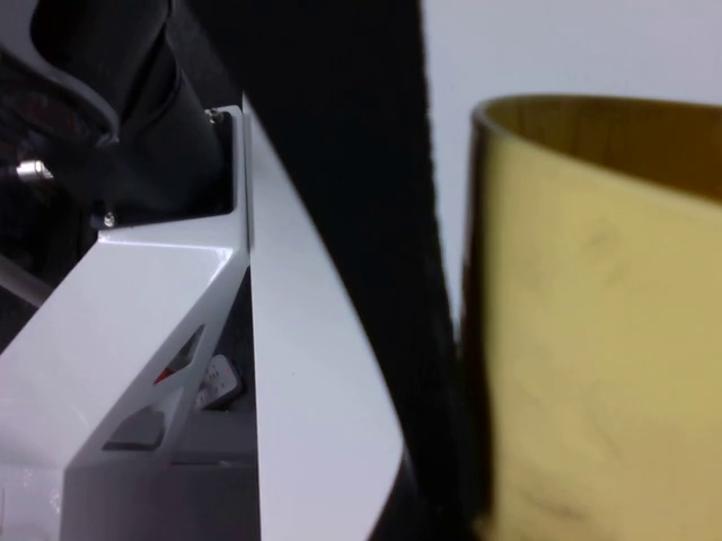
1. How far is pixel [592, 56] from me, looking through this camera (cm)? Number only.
47.8
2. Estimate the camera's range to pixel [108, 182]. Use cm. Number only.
41.3
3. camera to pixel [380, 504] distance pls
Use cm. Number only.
38.9
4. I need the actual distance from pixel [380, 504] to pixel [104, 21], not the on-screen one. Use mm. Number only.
283
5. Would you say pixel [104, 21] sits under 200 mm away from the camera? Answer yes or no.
no
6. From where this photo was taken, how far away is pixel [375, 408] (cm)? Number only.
41.1
